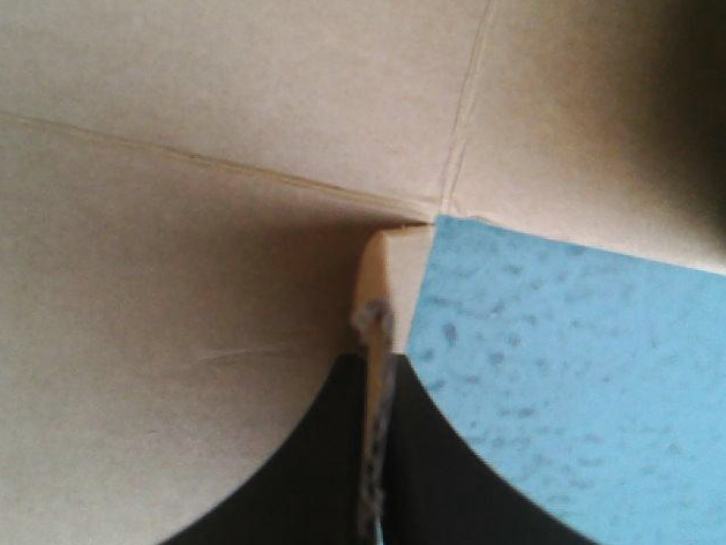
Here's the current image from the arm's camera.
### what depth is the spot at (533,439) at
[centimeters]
Around 15.5 cm

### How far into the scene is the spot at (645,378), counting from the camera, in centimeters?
Around 16.1 cm

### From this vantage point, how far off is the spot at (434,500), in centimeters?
Around 7.0 cm

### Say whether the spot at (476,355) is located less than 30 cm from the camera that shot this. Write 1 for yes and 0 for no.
1

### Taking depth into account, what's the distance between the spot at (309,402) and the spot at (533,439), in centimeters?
Around 6.2 cm

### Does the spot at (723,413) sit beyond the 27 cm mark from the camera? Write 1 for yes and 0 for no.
0

